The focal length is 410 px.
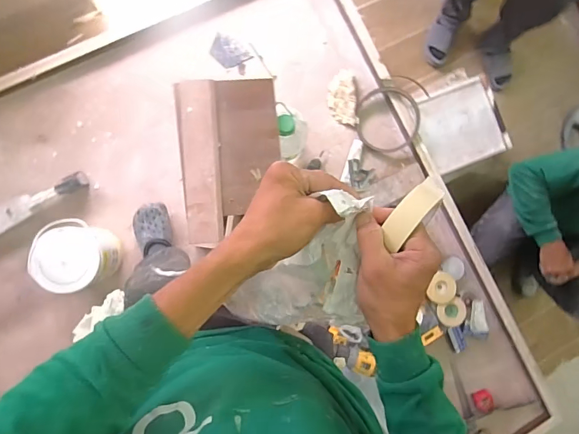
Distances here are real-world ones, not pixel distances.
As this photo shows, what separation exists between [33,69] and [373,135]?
1120mm

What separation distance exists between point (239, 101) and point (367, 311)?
799mm

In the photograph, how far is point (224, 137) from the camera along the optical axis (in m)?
1.04

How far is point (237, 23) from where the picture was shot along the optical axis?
54.49 inches

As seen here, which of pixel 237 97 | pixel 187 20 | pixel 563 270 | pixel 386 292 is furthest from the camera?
pixel 187 20

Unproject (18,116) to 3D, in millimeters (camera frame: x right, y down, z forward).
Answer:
(-851, -319, 1357)

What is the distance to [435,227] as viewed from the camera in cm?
140.6

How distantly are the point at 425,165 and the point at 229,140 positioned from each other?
2.303ft

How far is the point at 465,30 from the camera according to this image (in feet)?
5.62

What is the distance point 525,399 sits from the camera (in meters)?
1.43

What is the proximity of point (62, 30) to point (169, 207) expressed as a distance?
3.101 feet

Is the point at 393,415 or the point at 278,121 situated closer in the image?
the point at 393,415

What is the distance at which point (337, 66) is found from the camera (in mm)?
1399

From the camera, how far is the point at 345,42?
54.96 inches

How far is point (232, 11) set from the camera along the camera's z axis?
138.9cm

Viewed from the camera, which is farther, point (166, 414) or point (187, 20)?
point (187, 20)

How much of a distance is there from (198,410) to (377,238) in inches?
8.30

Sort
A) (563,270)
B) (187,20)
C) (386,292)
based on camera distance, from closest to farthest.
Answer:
(386,292), (563,270), (187,20)

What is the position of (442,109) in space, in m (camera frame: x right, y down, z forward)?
(0.553, -0.389, 1.433)

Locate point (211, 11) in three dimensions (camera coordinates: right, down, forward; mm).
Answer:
(-257, -686, 1384)

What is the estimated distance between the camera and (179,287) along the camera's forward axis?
0.33 m

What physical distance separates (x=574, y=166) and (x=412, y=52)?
95.6 centimetres

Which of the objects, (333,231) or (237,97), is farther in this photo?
(237,97)
